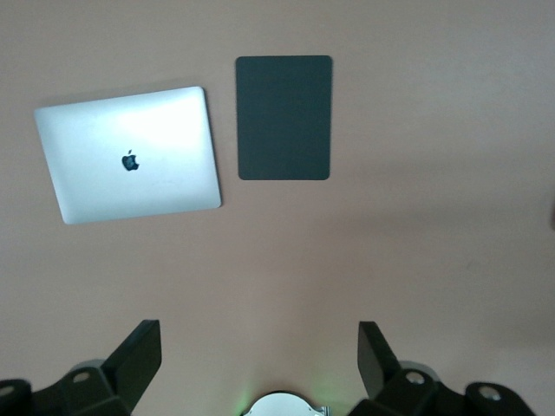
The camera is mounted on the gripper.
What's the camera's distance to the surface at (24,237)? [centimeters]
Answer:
64 centimeters or so.
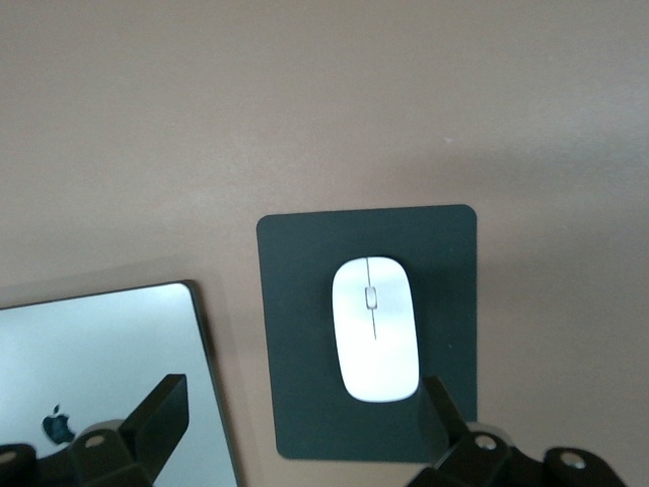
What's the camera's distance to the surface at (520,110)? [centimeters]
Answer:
27 centimeters or so.
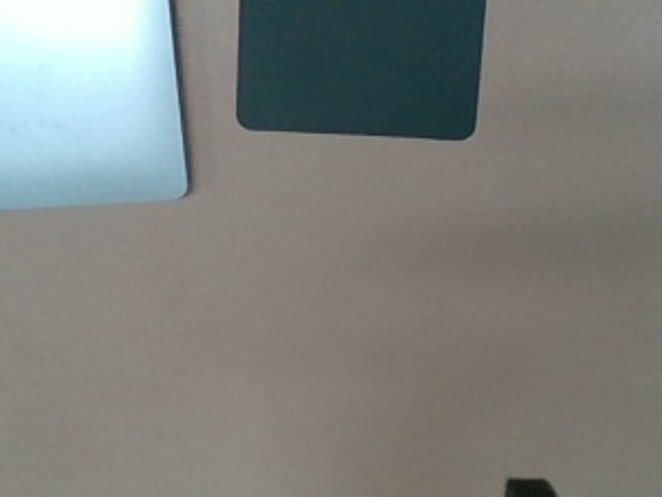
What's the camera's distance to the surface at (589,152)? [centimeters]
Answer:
60 centimeters or so.
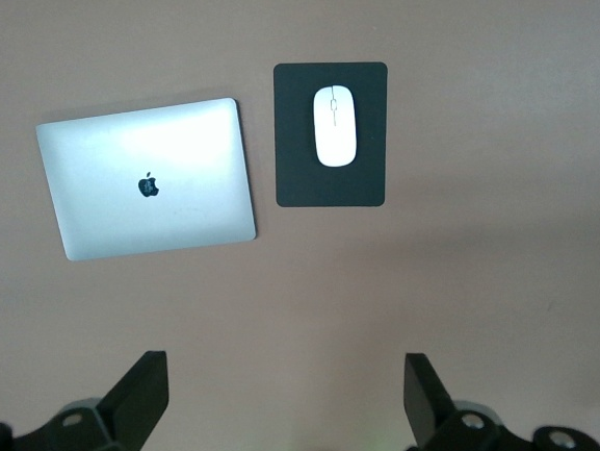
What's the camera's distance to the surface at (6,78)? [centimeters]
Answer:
60 centimeters or so.
